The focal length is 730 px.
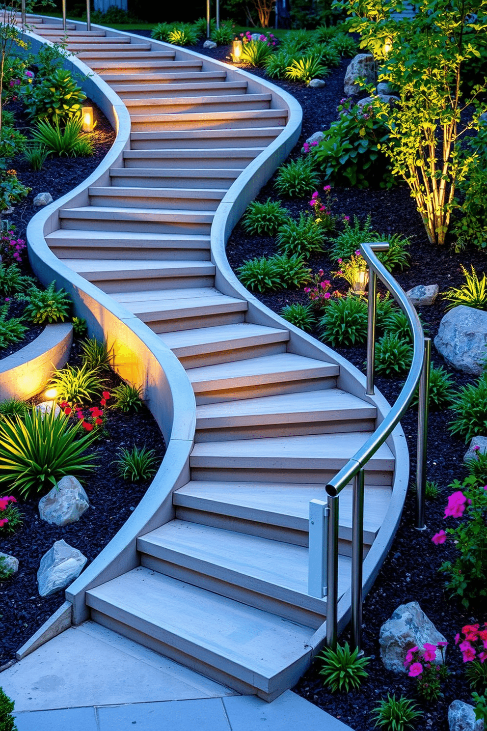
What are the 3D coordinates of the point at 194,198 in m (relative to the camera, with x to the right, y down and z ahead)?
(-0.57, -1.94, 8.49)

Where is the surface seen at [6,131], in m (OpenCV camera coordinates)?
(-2.59, -2.56, 8.01)

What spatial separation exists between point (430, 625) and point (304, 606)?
667 millimetres

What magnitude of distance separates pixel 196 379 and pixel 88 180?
154 inches

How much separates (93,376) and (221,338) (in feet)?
3.74

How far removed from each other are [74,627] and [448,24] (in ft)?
19.2

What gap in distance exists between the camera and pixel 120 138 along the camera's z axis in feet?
30.7

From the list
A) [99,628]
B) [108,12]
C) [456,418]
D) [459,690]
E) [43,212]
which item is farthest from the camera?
[108,12]

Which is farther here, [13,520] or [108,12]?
[108,12]

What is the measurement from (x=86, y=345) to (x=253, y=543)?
2.62 meters

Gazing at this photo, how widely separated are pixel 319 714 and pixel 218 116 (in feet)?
27.2

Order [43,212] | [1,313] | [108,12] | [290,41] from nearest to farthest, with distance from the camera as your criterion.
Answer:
[1,313], [43,212], [290,41], [108,12]

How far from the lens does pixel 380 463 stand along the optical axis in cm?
497

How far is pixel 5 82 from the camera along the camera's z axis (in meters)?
9.02

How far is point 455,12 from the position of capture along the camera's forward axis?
6441mm

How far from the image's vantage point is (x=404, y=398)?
12.4 ft

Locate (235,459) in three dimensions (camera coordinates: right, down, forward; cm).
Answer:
(-6, 65, 509)

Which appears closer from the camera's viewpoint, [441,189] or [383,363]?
[383,363]

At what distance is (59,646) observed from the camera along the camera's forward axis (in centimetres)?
407

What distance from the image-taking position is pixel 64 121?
9.90 meters

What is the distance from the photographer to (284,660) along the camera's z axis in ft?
11.9

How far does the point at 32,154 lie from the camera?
8867mm

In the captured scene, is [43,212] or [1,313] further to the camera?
[43,212]
